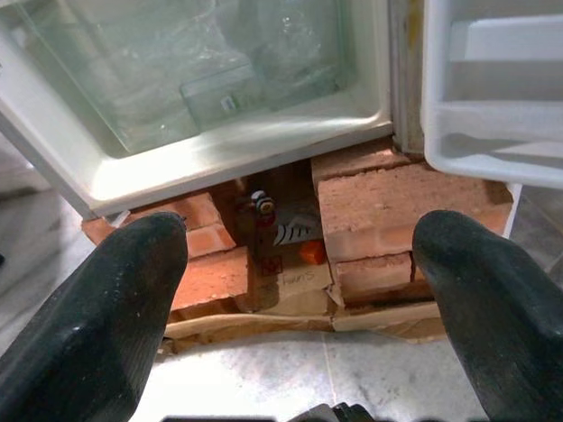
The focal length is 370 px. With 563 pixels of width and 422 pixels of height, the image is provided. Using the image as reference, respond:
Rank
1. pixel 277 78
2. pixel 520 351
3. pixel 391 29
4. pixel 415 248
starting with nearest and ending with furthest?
pixel 520 351
pixel 415 248
pixel 391 29
pixel 277 78

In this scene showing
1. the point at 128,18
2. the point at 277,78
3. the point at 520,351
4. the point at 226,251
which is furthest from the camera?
the point at 226,251

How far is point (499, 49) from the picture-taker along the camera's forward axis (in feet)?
0.800

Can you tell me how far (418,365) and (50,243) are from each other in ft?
2.728

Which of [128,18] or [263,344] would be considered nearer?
[128,18]

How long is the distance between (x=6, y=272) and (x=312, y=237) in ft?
2.350

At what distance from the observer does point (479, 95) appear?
0.883 ft

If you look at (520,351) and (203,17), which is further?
(203,17)

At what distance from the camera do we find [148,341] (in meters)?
0.078

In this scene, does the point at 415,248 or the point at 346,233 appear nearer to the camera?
the point at 415,248

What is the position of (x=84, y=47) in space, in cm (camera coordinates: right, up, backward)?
(-23.6, 19.6, -43.7)

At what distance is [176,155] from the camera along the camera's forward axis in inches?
20.47

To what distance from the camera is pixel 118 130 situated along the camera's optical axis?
521mm

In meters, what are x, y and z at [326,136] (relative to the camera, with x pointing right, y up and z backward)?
(0.056, 0.094, -0.467)

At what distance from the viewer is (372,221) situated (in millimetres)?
425

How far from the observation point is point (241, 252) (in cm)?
60.7

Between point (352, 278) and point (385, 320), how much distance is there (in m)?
0.086

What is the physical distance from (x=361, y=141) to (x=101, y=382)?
0.449 meters

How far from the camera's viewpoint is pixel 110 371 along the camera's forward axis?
0.063 m

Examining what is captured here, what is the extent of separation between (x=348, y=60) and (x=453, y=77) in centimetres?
24.7

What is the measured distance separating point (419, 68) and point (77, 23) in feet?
1.241

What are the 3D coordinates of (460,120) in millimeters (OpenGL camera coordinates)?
(140, 71, -288)

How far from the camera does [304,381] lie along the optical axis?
523 mm
